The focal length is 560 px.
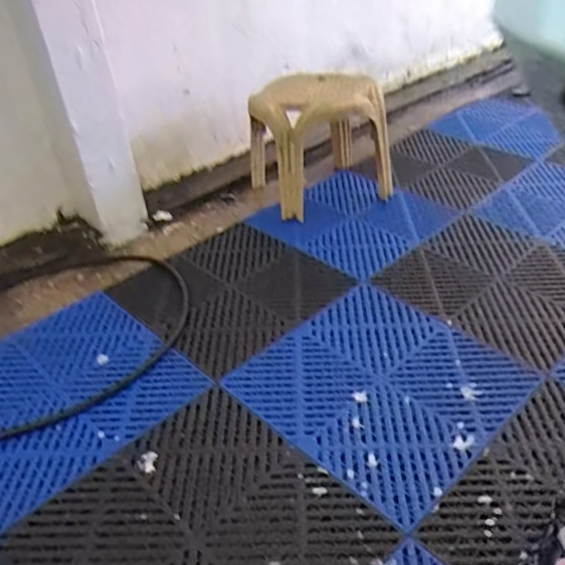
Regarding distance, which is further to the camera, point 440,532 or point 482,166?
point 482,166

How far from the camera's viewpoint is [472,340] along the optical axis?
1014mm

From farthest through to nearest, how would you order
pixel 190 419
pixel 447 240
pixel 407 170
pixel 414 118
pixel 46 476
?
pixel 414 118 > pixel 407 170 > pixel 447 240 > pixel 190 419 > pixel 46 476

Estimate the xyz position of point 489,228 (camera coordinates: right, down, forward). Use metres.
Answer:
(0.483, -0.126, 1.315)

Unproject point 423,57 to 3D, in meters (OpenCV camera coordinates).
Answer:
(0.526, -0.837, 2.094)

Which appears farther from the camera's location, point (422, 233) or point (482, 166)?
point (482, 166)

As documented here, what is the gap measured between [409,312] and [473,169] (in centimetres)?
66.7

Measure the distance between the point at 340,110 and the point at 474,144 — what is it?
0.61 meters

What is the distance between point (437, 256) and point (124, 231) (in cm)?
74.0

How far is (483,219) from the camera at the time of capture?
1.35 m

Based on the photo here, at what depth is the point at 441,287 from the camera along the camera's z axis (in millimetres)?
1142

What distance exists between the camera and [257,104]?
4.291 feet

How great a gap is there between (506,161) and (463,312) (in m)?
0.71

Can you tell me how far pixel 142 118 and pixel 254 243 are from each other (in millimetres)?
448

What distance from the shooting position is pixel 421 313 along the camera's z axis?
1083 mm

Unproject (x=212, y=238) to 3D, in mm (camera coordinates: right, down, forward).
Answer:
(-164, -103, 1322)

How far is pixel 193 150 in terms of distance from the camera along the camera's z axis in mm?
1617

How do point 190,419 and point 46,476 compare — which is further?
point 190,419

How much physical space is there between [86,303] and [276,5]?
3.607 ft

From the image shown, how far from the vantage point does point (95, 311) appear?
1.10 m

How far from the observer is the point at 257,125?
1484 mm

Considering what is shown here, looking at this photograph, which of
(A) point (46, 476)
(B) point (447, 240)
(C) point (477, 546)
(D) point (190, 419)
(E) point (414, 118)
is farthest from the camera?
(E) point (414, 118)

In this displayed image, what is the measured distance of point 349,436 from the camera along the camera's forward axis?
85.4cm
